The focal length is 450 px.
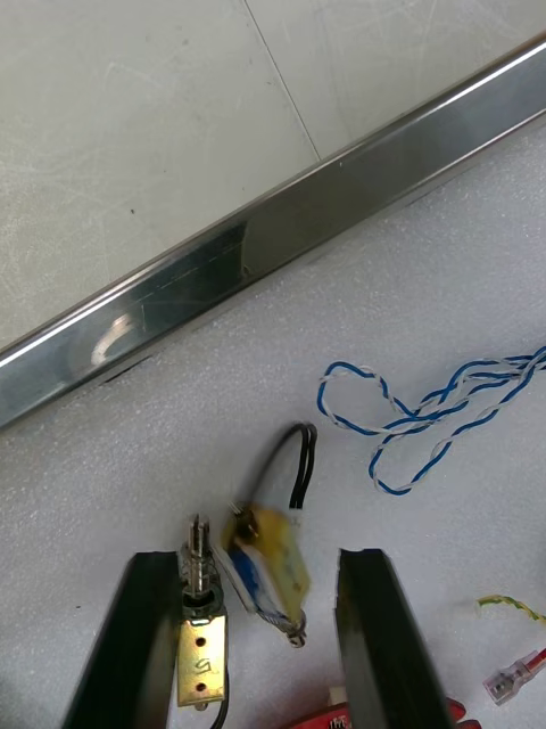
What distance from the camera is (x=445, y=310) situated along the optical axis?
0.122 m

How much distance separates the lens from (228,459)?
12.2cm

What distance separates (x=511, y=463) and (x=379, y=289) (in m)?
0.073

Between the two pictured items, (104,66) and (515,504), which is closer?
(104,66)

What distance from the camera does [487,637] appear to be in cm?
15.9

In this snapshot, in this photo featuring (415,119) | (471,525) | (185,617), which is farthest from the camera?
(471,525)

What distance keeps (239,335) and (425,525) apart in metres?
0.086

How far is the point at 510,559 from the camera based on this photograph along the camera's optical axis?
15.0 cm

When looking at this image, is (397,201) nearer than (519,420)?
Yes

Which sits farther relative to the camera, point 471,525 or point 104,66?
point 471,525

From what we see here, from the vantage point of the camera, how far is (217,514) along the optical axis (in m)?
0.125

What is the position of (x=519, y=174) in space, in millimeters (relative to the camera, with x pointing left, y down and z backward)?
(-67, -47, -116)

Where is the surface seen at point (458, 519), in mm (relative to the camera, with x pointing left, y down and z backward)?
(-63, 53, -141)

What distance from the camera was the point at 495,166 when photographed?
4.50 inches

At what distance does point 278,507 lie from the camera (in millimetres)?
128

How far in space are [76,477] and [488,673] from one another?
0.166 metres

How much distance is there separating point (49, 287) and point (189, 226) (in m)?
0.036

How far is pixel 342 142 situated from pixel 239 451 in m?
0.083

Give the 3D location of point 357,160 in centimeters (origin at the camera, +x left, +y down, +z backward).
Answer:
(-1.7, -3.5, -8.1)

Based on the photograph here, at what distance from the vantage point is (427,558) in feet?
0.470

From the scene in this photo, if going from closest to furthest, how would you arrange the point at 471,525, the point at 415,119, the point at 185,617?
the point at 415,119 < the point at 185,617 < the point at 471,525

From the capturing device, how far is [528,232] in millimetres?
120

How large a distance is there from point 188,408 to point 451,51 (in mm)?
108
